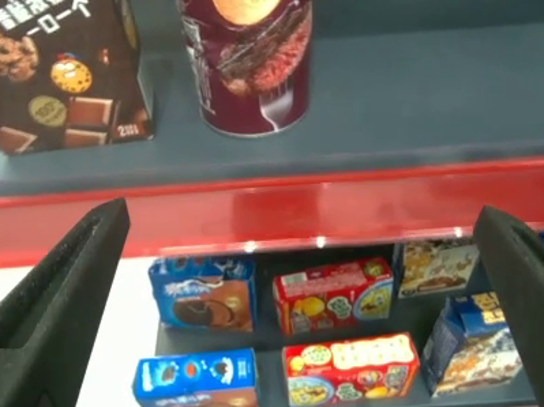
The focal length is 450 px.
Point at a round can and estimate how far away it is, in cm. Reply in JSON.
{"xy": [244, 75], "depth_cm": 23.0}
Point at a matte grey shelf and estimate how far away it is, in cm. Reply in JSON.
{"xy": [445, 87], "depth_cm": 27.6}
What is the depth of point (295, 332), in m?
0.637
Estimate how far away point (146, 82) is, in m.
0.259
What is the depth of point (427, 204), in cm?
24.5
